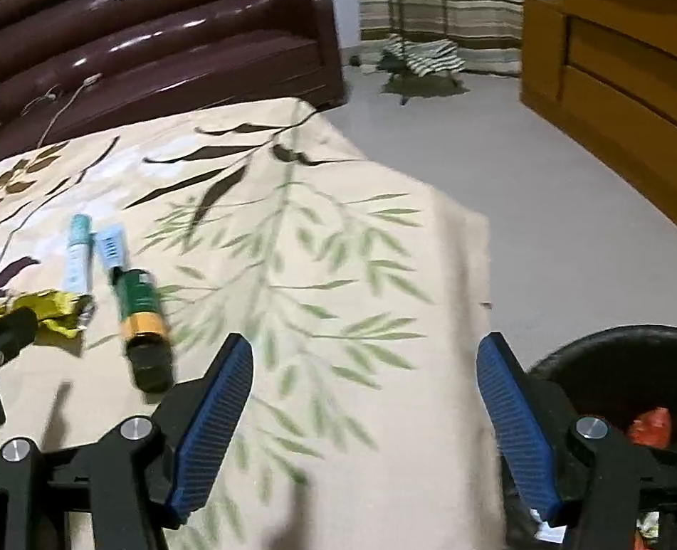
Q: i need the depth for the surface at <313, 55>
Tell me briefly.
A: Maybe 1.69 m.
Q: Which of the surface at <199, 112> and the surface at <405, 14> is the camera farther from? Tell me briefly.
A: The surface at <405, 14> is farther.
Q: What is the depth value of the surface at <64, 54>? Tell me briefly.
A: It's 1.63 m away.
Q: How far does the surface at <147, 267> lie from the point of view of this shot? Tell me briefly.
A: Looks like 0.25 m.
